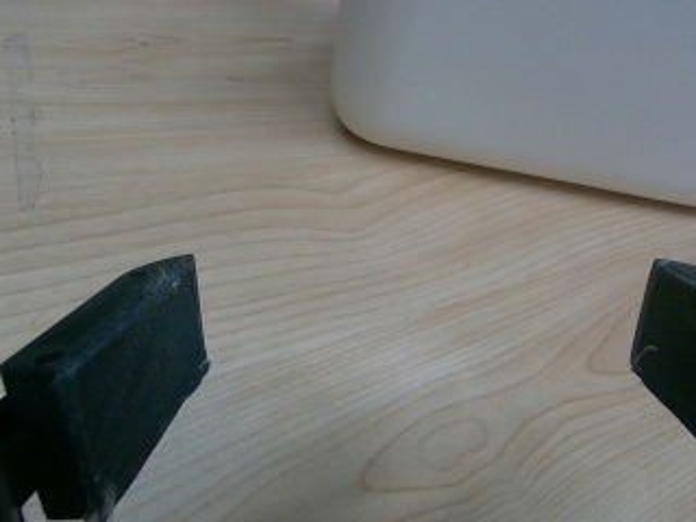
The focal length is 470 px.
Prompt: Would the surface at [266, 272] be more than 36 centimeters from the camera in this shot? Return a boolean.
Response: false

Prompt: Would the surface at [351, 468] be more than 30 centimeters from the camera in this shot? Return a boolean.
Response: false

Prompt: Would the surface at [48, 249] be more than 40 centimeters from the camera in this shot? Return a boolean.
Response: false

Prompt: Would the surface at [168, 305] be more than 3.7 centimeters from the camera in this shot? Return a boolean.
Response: true

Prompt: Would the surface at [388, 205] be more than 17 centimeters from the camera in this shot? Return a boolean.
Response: true

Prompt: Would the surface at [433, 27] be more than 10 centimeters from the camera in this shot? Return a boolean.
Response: true

